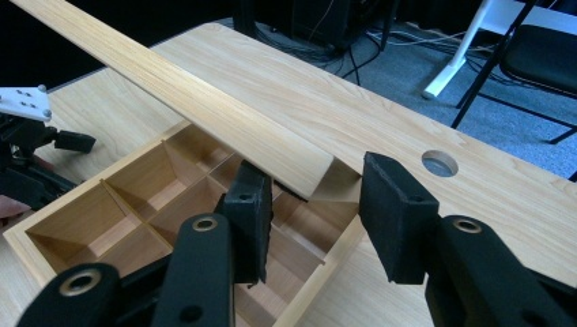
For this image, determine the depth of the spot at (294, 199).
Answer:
I'd estimate 0.326 m.
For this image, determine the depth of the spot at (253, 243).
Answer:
I'd estimate 0.075 m.
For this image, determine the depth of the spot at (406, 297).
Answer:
I'd estimate 0.294 m.
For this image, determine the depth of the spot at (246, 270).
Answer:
I'd estimate 0.077 m.
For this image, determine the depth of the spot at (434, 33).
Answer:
I'd estimate 1.922 m.
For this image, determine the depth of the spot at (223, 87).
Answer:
I'd estimate 0.500 m.
